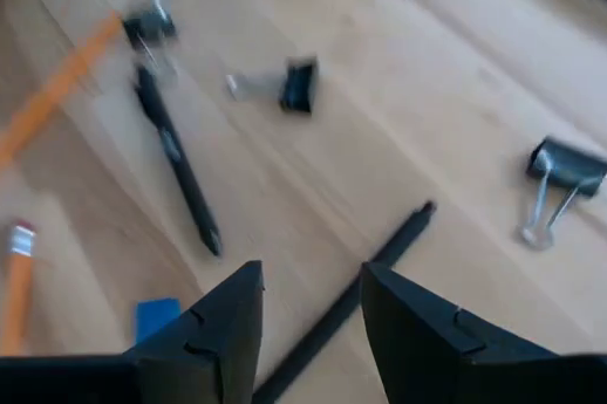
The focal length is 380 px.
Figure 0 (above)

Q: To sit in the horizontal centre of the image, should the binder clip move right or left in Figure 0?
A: left
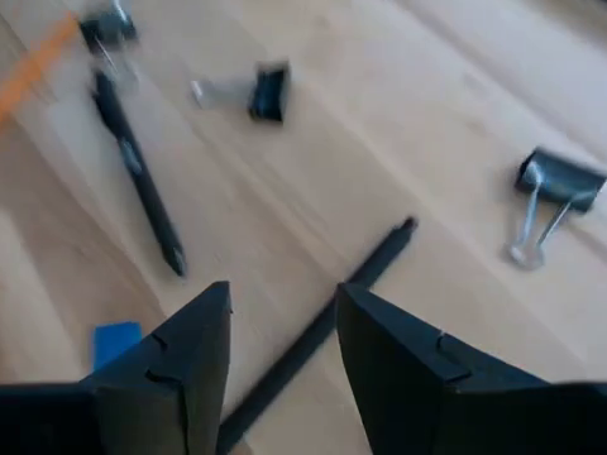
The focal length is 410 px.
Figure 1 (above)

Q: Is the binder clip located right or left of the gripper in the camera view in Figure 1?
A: right
